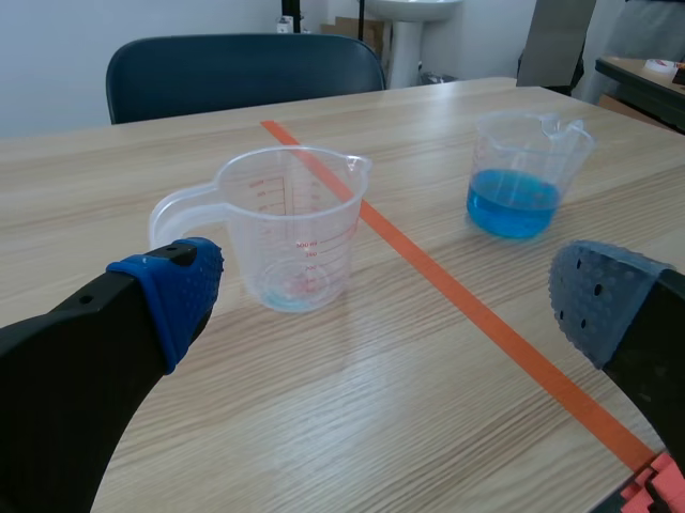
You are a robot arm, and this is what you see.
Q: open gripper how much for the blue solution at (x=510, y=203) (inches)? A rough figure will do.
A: 3 in
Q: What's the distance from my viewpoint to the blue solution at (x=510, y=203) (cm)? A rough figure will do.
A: 35 cm
